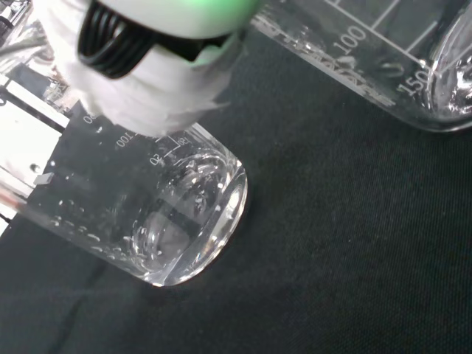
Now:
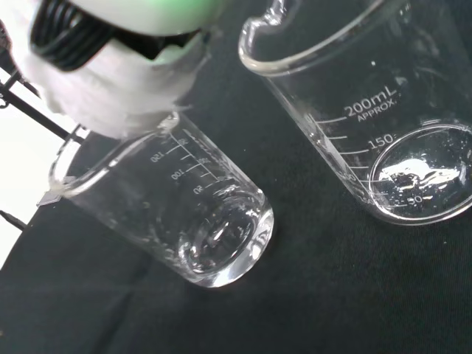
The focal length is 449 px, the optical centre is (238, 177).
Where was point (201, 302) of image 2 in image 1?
[154, 306]
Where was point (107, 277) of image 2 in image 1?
[64, 280]
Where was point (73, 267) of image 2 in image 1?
[36, 271]
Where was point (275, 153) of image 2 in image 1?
[256, 108]
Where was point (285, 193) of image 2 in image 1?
[264, 154]
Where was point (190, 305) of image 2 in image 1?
[141, 311]
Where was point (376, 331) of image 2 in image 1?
[383, 342]
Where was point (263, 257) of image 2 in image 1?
[232, 238]
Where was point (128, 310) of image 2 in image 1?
[77, 320]
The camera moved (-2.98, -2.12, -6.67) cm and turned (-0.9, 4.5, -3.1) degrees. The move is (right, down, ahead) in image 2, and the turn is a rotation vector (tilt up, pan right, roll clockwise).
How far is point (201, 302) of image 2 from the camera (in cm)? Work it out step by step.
In image 1: (154, 306)
Lens distortion: small
Corrected for the turn = (154, 306) rotated by (0.9, -4.5, 3.1) degrees = (111, 295)
Disparity in x = 111 - 201 = -90 px
Pixels from centre = 111 - 238 = -127 px
Depth = (focal length * move right - pixels from centre * move ahead) / disparity = (449 * (-2.98) - (-127) * (-6.67)) / (-90) = (-1338.02 - 847.09) / (-90) = -2185.11 / (-90) = 24.3 cm
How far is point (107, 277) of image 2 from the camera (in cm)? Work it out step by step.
In image 1: (64, 280)
Lens distortion: small
Corrected for the turn = (64, 280) rotated by (0.9, -4.5, 3.1) degrees = (17, 265)
Disparity in x = 17 - 107 = -90 px
Pixels from centre = 17 - 238 = -221 px
Depth = (focal length * move right - pixels from centre * move ahead) / disparity = (449 * (-2.98) - (-221) * (-6.67)) / (-90) = (-1338.02 - 1474.07) / (-90) = -2812.09 / (-90) = 31.2 cm
